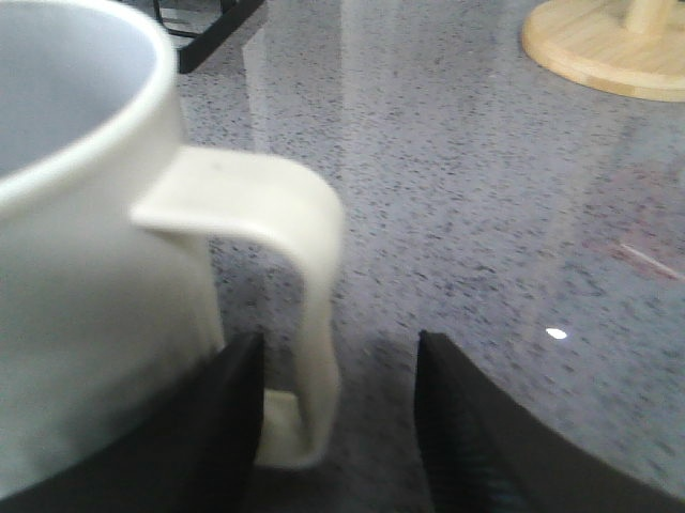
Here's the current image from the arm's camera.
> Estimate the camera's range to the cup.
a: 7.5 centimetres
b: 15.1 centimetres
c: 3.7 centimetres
a
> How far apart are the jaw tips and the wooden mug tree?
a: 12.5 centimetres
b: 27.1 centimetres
b
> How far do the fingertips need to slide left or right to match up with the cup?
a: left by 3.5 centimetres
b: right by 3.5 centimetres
a
